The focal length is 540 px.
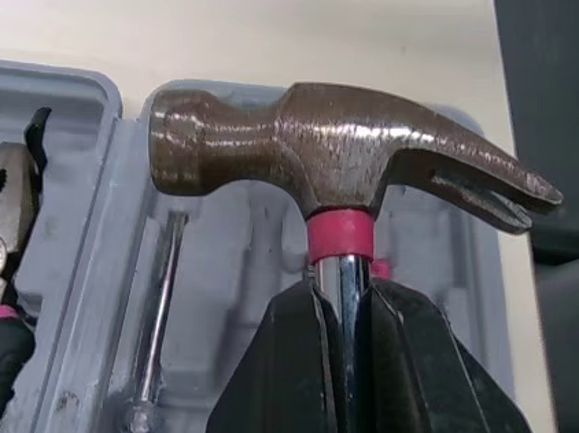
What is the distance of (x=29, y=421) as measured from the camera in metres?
0.136

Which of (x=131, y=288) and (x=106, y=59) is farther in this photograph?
(x=106, y=59)

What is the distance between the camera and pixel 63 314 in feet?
0.494

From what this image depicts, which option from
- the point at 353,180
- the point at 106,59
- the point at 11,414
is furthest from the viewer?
the point at 106,59

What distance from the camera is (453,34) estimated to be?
0.806ft

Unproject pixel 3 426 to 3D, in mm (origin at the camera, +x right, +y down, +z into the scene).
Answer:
(-75, 55, 136)

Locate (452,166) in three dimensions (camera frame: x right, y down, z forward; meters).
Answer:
(0.030, -0.009, 0.100)

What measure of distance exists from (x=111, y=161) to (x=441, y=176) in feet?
0.373

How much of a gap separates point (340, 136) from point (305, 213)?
0.61 inches

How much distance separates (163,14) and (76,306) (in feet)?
0.480

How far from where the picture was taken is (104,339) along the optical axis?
5.75 inches

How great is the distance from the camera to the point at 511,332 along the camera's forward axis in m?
0.175

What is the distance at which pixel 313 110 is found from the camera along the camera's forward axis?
102mm

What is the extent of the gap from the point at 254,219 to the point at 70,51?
0.392 feet

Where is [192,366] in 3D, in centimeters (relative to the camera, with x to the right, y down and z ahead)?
(-2.7, 4.2, 14.9)

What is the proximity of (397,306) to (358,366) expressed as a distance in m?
0.013

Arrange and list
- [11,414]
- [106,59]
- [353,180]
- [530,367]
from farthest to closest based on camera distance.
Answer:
1. [106,59]
2. [530,367]
3. [11,414]
4. [353,180]

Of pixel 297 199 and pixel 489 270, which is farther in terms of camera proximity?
pixel 489 270

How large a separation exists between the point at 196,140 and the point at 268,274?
0.073 m

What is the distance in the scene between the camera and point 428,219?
0.183 meters

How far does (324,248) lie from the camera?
0.096m

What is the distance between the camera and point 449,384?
0.063 meters

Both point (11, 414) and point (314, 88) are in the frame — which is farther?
point (11, 414)
